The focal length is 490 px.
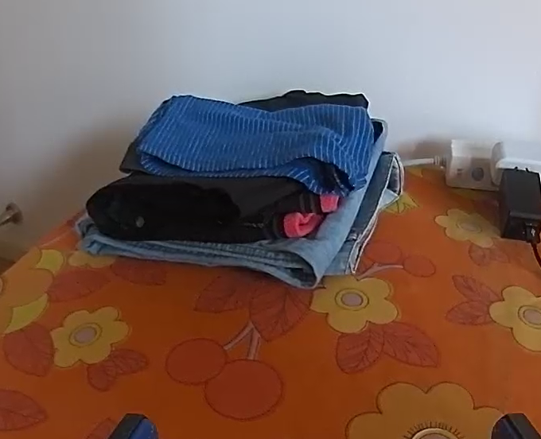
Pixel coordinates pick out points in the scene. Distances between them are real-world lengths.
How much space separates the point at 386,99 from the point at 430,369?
13.70 inches

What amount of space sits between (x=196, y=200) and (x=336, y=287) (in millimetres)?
130

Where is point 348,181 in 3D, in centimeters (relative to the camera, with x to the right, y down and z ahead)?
(5.8, -2.9, 36.2)

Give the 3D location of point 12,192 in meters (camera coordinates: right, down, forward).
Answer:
(-0.545, -0.071, 0.934)

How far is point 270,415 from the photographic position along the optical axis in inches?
11.14

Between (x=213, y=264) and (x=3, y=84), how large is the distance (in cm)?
65.6

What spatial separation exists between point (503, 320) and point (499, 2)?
0.34m

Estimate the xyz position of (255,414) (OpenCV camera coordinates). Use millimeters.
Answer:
(-11, 119, 284)

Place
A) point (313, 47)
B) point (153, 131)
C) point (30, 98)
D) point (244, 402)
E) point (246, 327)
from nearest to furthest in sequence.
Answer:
point (244, 402) < point (246, 327) < point (153, 131) < point (313, 47) < point (30, 98)

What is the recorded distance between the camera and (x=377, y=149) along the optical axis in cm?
48.7

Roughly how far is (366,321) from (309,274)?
0.187 feet

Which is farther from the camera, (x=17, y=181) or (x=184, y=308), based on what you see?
(x=17, y=181)

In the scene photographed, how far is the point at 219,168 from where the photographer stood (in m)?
0.41

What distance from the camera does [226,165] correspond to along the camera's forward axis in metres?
0.41

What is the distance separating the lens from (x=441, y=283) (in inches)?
15.21

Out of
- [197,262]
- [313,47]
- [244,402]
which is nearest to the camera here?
[244,402]

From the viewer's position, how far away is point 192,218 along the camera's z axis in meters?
0.38

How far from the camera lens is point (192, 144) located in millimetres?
446

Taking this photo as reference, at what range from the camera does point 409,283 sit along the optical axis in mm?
388

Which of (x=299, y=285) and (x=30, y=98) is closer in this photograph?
(x=299, y=285)

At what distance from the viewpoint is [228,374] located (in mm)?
315

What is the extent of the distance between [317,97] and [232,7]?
6.57 inches

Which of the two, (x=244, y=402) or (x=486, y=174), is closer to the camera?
(x=244, y=402)
